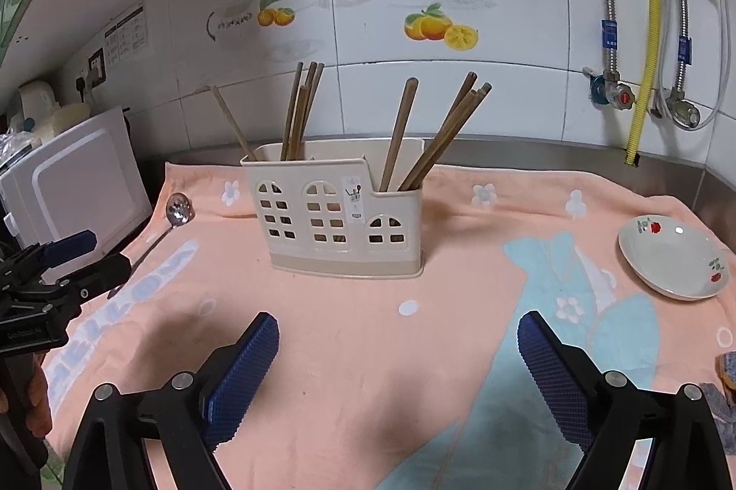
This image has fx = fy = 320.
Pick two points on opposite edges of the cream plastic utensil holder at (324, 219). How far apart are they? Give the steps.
Physical size ≈ 15.6 cm
Edges: (332, 140), (333, 275)
Apparent size = √((333 - 332)² + (275 - 140)²) = 135 px
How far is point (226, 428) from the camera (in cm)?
6.5
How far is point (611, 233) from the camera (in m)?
0.389
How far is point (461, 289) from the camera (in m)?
0.335
